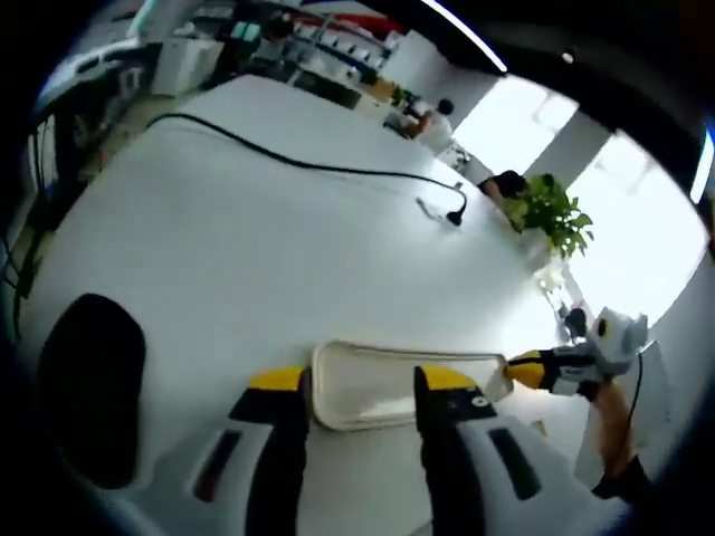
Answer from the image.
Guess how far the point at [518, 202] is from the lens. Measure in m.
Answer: 0.839
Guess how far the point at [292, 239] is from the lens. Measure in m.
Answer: 0.193
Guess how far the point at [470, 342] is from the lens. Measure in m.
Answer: 0.237
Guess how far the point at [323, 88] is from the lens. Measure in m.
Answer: 2.277
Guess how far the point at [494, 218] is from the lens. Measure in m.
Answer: 0.856
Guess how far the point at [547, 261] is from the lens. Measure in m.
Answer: 0.703
